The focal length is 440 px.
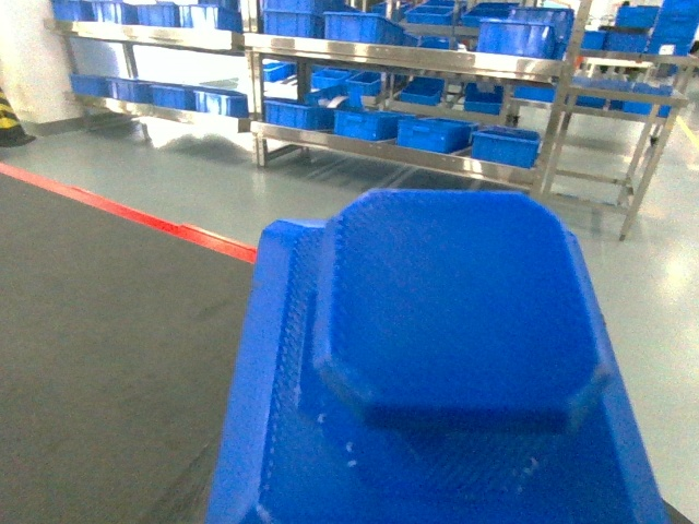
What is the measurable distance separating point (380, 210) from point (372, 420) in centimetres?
3.4

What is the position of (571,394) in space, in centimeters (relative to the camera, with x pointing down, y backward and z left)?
(1.6, -5.7, -2.7)

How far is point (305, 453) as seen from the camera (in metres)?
0.07

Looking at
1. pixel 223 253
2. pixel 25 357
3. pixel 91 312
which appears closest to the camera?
pixel 25 357

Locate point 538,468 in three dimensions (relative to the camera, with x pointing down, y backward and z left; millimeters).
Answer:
(30, -66, -27)

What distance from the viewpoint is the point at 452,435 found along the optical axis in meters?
0.06

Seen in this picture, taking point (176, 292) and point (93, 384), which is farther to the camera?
point (176, 292)

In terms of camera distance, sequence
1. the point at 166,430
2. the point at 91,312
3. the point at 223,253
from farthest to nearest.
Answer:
the point at 223,253 > the point at 91,312 > the point at 166,430

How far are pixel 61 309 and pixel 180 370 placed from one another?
0.565 ft

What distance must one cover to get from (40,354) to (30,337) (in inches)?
1.30

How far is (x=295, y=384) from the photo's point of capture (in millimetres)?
73

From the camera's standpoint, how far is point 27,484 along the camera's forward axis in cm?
28.8

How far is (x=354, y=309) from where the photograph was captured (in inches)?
2.51

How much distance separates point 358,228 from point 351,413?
1.14 inches

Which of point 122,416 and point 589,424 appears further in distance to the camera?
point 122,416

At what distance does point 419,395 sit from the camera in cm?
5.8

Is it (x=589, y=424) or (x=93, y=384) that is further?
(x=93, y=384)

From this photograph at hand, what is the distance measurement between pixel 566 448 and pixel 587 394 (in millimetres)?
16

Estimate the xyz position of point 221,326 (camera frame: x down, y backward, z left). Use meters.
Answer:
(0.054, -0.444, 0.140)

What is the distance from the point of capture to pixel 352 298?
2.55 inches

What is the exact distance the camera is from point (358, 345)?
60 millimetres

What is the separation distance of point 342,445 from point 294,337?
21 millimetres

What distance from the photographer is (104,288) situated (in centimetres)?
49.1
